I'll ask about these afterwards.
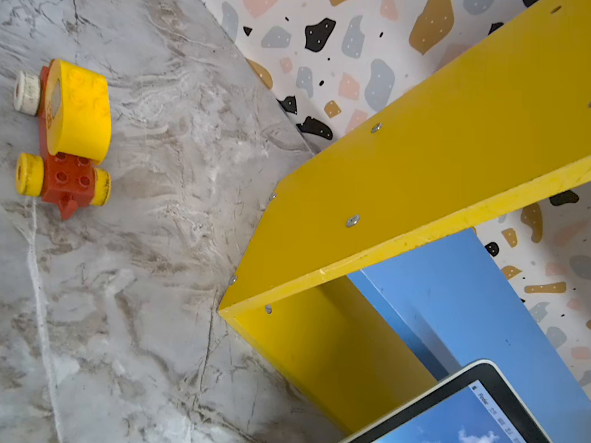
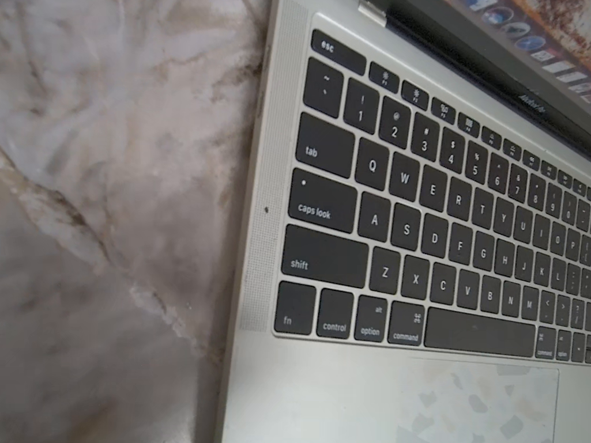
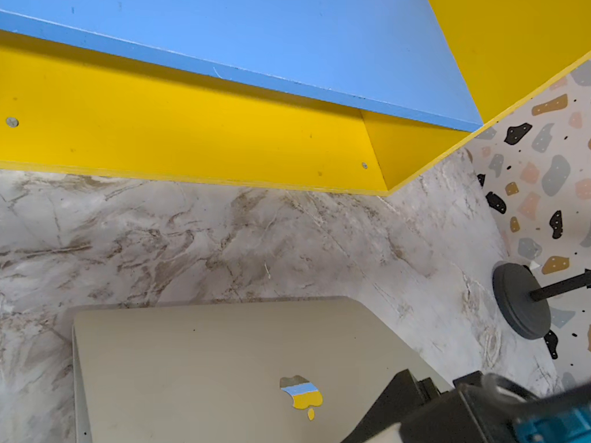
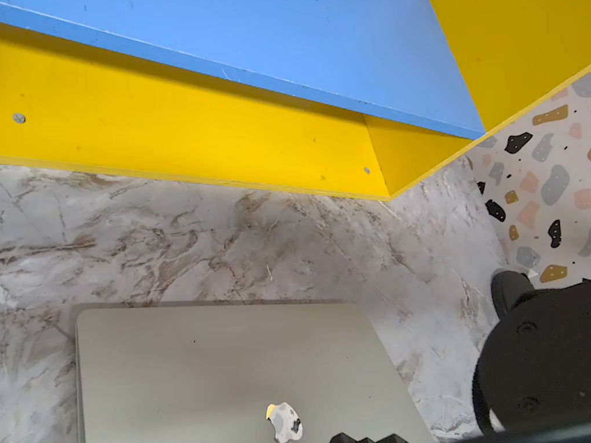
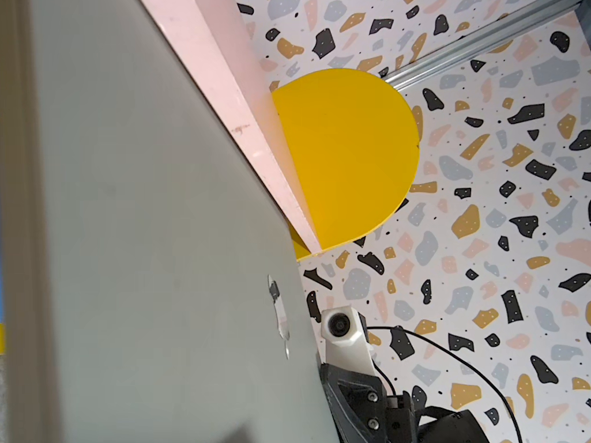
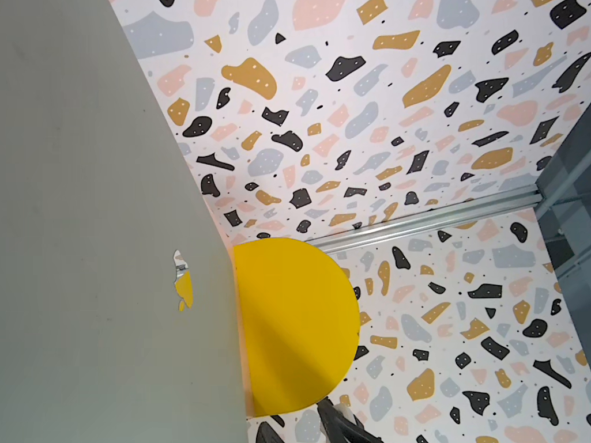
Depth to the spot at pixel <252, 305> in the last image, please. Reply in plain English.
It's 461mm away.
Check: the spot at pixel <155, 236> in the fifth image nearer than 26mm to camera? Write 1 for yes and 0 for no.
0
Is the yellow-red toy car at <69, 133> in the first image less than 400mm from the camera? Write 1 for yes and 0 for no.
1
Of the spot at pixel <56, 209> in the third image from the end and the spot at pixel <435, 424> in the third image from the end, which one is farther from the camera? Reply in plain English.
The spot at pixel <435, 424> in the third image from the end is further away.
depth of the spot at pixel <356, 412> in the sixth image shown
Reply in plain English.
Maybe 721mm.
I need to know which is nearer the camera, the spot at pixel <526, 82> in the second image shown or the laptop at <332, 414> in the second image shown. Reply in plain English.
The laptop at <332, 414> in the second image shown is closer.
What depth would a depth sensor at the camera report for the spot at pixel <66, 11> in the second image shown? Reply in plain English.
Estimated at 100mm.
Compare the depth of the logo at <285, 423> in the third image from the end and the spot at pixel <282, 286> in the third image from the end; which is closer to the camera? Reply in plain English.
The logo at <285, 423> in the third image from the end is nearer the lens.
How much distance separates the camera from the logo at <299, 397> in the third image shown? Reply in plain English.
Depth: 266mm.
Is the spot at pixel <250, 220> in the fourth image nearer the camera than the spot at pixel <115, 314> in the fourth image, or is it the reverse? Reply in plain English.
I'd say the spot at pixel <115, 314> in the fourth image.
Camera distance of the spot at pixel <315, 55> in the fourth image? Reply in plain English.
Roughly 347mm.
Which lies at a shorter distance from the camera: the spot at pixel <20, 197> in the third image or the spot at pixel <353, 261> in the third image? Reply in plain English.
The spot at pixel <20, 197> in the third image, by the look of it.
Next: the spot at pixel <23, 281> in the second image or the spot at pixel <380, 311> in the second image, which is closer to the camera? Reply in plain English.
the spot at pixel <23, 281> in the second image
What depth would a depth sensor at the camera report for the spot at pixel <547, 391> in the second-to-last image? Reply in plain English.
696mm.
